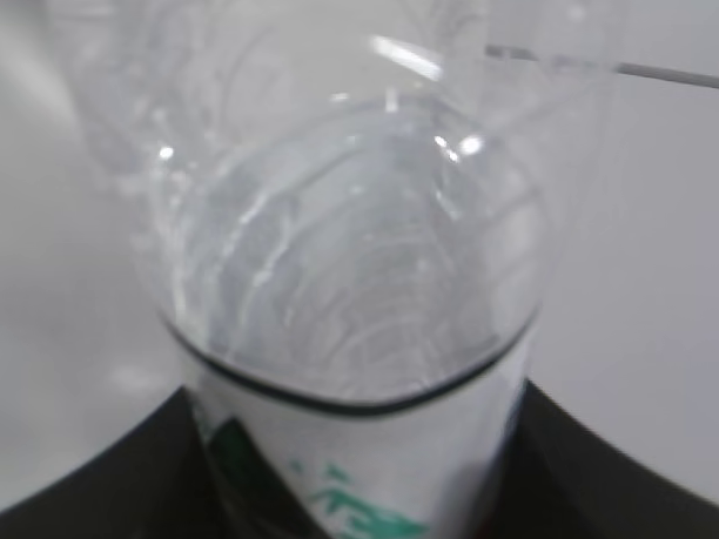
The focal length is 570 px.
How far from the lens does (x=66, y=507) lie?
0.214 ft

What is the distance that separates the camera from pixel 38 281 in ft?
0.628

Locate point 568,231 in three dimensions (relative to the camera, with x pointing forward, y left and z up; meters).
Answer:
(0.310, -0.112, 0.020)

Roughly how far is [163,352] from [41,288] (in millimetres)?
67

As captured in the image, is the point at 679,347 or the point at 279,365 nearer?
the point at 279,365

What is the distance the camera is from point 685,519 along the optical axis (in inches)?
2.41

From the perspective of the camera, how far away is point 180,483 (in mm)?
71

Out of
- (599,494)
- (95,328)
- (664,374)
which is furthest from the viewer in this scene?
(664,374)

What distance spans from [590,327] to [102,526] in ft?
0.895

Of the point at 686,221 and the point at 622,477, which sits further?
the point at 686,221

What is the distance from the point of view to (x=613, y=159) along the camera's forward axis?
1.045ft

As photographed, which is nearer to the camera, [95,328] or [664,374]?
[95,328]

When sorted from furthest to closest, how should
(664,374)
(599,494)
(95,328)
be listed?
(664,374) → (95,328) → (599,494)

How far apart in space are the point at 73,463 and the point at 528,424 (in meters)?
0.202

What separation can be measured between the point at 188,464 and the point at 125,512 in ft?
0.039

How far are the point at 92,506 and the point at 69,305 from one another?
6.18 inches

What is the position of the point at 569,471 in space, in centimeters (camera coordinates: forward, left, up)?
(7.2, -2.6, -2.5)

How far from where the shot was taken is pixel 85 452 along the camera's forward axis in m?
0.230

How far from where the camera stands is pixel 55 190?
18.9 cm

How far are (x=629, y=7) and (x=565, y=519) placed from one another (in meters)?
0.350

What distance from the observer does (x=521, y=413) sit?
0.087 meters

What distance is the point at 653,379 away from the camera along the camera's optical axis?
0.277 meters

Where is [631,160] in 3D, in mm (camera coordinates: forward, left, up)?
(316, -149, 60)
